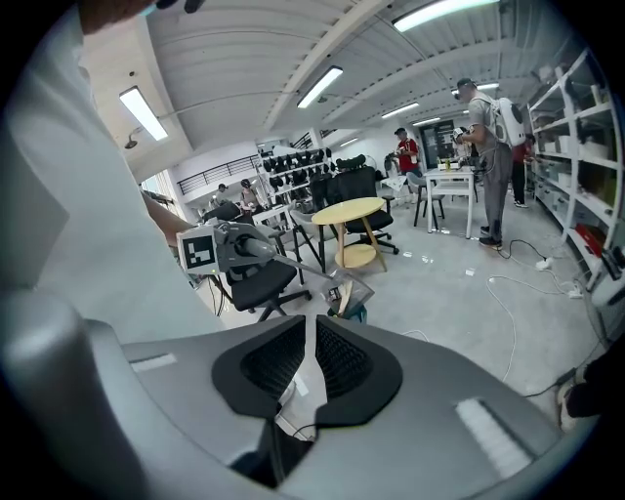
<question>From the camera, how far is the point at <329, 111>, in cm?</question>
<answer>About 321 cm.</answer>
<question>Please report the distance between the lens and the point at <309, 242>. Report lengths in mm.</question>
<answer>1585 mm.</answer>
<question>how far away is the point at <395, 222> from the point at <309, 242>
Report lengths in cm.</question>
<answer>165 cm</answer>
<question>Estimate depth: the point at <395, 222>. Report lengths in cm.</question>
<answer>The depth is 230 cm.</answer>
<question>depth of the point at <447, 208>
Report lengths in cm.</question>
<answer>212 cm.</answer>
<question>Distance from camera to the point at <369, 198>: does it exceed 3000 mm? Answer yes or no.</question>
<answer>No.</answer>
